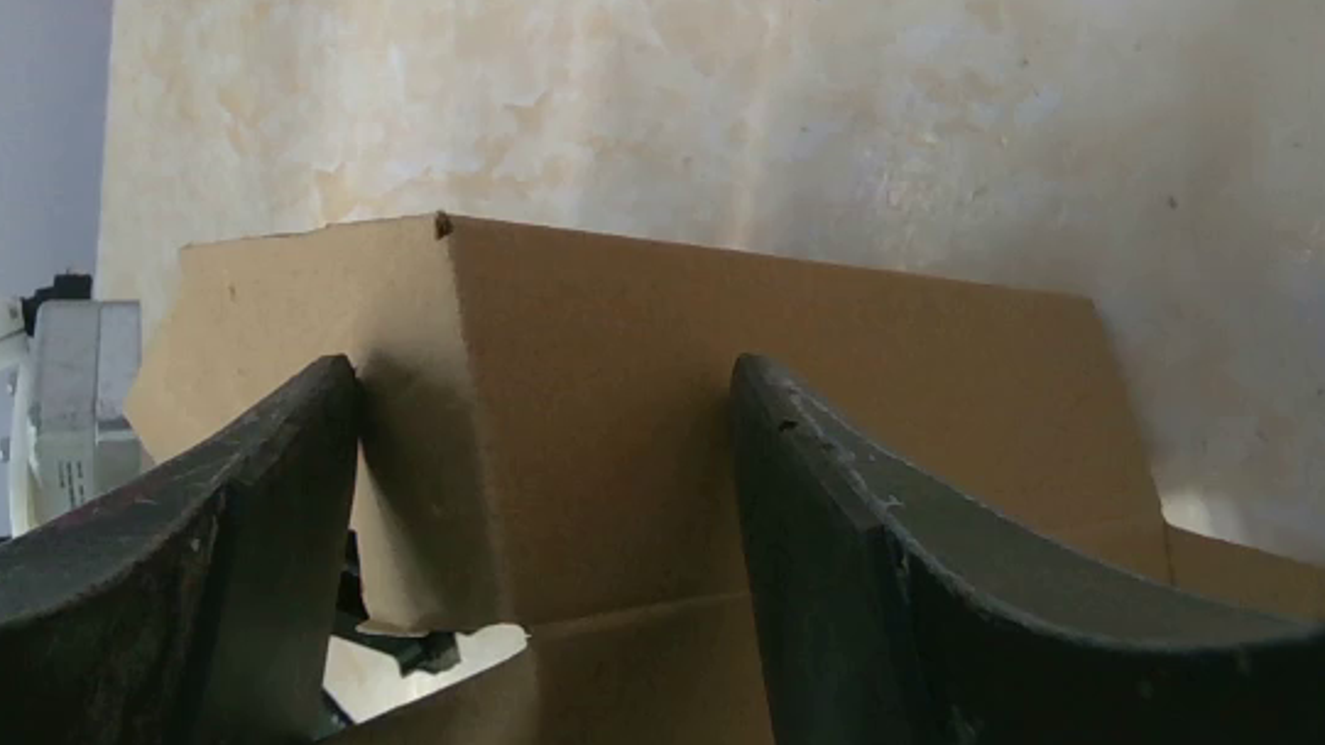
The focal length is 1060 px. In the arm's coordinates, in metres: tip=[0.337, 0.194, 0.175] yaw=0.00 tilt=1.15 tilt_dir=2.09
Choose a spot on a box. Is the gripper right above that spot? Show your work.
Box: pixel (540, 344)
Going straight down, the gripper lands at: (545, 374)
Error right in the picture: about 0.012 m
Error up in the picture: about 0.005 m
Picture right, in the arm's axes = (cos(yaw), sin(yaw)) = (cos(0.00), sin(0.00)) = (1.000, 0.000)
Picture up, in the arm's axes = (-sin(yaw), cos(yaw)) = (0.000, 1.000)
Move = error right * picture right + error up * picture up = 0.012 * (1.000, 0.000) + 0.005 * (0.000, 1.000) = (0.012, 0.005) m
Goal = tip + move = (0.337, 0.194) + (0.012, 0.005) = (0.349, 0.199) m
Length of the move = sqrt(0.012^2 + 0.005^2) = 0.013 m
Lined up (within 0.02 m)? 0.013 < 0.02, so yes
